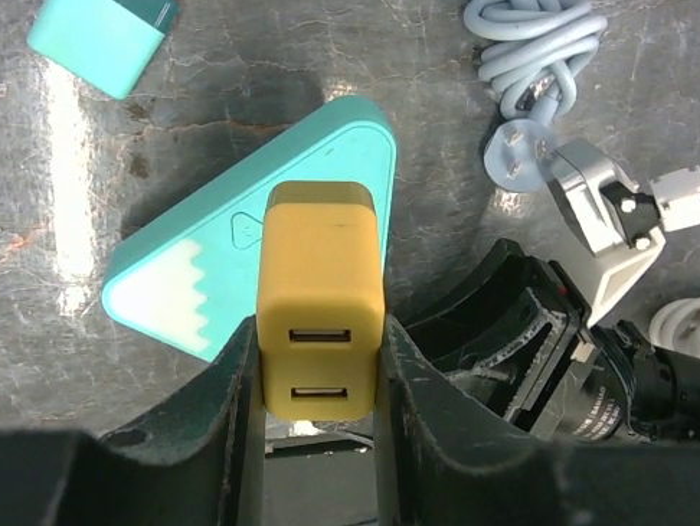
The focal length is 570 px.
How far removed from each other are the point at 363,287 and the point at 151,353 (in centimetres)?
20.7

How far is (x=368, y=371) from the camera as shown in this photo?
0.122 metres

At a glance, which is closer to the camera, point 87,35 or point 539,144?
point 87,35

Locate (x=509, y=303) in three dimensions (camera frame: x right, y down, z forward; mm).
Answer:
(78, 20, 280)

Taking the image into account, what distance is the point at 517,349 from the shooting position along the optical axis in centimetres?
23.8

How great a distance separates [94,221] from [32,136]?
4.5 centimetres

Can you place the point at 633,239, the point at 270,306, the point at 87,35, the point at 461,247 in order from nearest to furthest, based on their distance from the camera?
the point at 270,306, the point at 87,35, the point at 633,239, the point at 461,247

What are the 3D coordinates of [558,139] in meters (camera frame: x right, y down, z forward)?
(0.115, -0.069, 0.314)

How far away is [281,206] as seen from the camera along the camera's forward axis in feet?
0.429

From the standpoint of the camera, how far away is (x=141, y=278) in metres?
0.219

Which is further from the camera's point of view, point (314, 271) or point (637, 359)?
point (637, 359)

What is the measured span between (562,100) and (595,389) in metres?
0.141

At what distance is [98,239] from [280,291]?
17.9 centimetres

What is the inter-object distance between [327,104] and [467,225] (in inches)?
5.16

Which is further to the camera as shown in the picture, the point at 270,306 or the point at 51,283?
the point at 51,283

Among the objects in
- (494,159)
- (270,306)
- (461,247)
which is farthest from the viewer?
(461,247)

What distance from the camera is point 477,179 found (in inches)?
12.14

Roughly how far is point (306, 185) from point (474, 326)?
0.589 ft

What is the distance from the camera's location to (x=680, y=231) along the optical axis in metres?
0.369

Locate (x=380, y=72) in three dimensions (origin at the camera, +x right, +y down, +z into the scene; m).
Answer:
(0.015, -0.091, 0.270)

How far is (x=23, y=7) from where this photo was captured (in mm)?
216

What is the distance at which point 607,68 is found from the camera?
1.004 feet

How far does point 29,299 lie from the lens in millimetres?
260
